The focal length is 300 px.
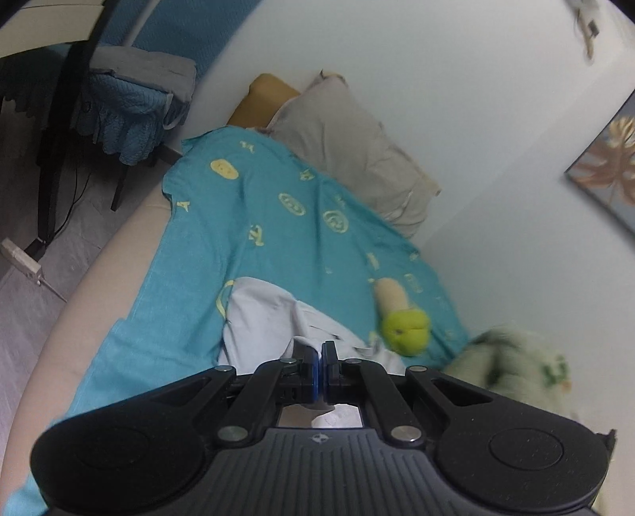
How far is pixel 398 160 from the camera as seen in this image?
1.035 metres

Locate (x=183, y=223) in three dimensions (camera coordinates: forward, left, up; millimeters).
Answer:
(443, 224, 89)

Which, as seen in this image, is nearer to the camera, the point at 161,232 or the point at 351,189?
the point at 161,232

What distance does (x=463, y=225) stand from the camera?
132.6cm

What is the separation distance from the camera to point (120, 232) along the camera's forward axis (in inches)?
15.25

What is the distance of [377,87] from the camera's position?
969mm

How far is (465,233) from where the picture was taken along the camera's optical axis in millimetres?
1292

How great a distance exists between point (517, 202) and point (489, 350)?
95.3cm

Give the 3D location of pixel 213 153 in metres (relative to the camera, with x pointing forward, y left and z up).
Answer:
(0.648, 0.261, 0.302)

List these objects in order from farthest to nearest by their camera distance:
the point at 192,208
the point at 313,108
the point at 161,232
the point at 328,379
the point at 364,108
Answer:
1. the point at 364,108
2. the point at 313,108
3. the point at 192,208
4. the point at 161,232
5. the point at 328,379

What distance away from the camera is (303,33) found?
82.0cm

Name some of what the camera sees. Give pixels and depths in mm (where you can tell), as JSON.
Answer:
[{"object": "teal sheet", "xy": [258, 199], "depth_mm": 639}, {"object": "white garment", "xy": [266, 318]}, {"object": "blue chair", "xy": [131, 119], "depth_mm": 613}, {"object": "grey pillow", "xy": [349, 147], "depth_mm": 936}, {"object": "green plush toy", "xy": [405, 322], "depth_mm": 619}, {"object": "pale green fluffy blanket", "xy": [516, 361], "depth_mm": 410}]

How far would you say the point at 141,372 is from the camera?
24.7 cm

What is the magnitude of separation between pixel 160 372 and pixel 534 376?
537 millimetres

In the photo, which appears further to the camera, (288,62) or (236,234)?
(288,62)

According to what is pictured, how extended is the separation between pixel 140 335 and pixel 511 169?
155.3cm

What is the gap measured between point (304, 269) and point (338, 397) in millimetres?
488

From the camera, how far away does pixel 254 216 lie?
1.927 ft
